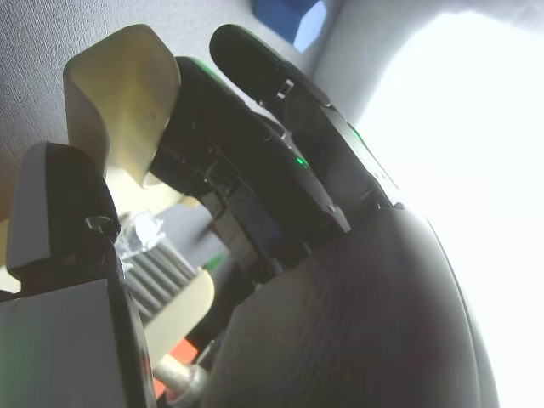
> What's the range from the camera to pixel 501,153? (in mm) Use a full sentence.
In this image, the depth of pixel 501,153 is roughly 301 mm.
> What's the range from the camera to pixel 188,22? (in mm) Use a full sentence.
In this image, the depth of pixel 188,22 is roughly 153 mm.
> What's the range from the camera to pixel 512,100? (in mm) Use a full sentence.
In this image, the depth of pixel 512,100 is roughly 262 mm.
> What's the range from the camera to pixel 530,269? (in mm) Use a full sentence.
In this image, the depth of pixel 530,269 is roughly 370 mm.
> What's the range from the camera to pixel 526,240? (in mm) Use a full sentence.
In this image, the depth of pixel 526,240 is roughly 348 mm.
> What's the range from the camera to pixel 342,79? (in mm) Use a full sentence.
In this image, the depth of pixel 342,79 is roughly 344 mm.
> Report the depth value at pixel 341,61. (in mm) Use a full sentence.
The estimated depth of pixel 341,61 from the camera is 329 mm.
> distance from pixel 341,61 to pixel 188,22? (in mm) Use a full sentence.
The segment joining pixel 341,61 and pixel 188,22 has a length of 224 mm.
